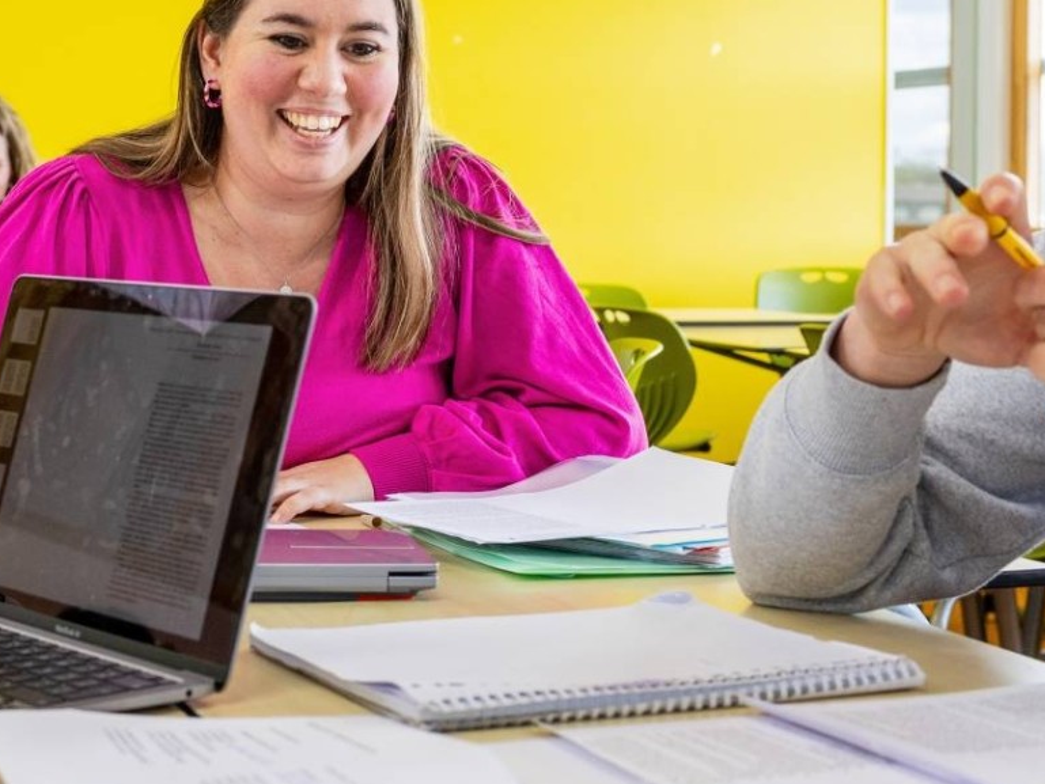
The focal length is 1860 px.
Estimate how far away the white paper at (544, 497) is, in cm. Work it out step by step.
Endpoints: (354, 509), (732, 487)
Real span ≈ 35.7 cm
Apparent span = √((732 - 354)² + (509 - 487)²) = 379 px
Depth = focal length × real span / apparent span = 1860 × 35.7 / 379 = 175.2 cm
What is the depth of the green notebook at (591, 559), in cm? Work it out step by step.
Endpoints: (425, 544), (734, 565)
Real span ≈ 26.1 cm
Apparent span = √((734 - 425)² + (565 - 544)²) = 310 px
Depth = focal length × real span / apparent span = 1860 × 26.1 / 310 = 156.6 cm
